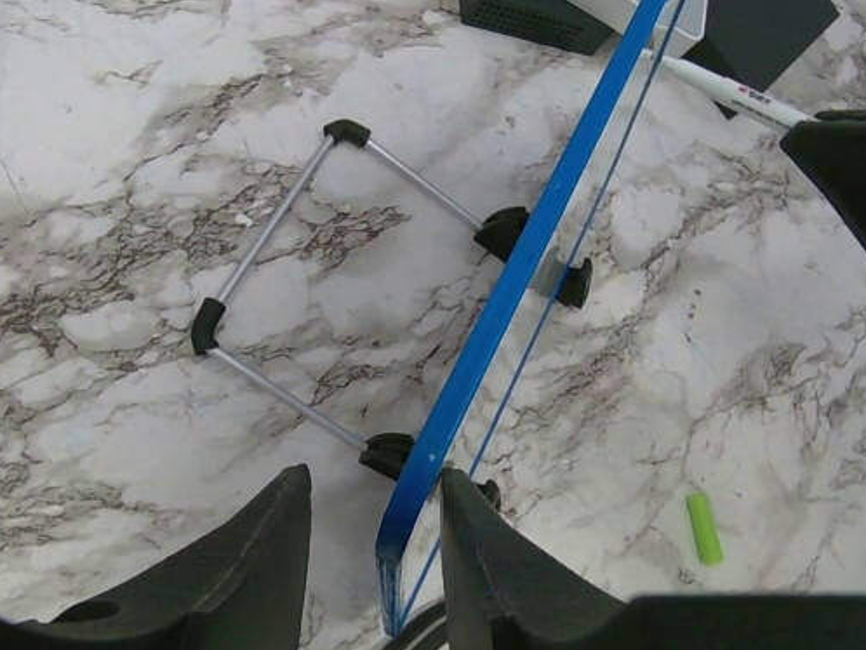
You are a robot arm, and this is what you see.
How far is the white marker laterally from where the fingertips are (cm)? No need to be exact.
Answer: 15 cm right.
Would a 9 cm advance of the TCP along its approach vector fall short of the white marker? Return a boolean.
Answer: True
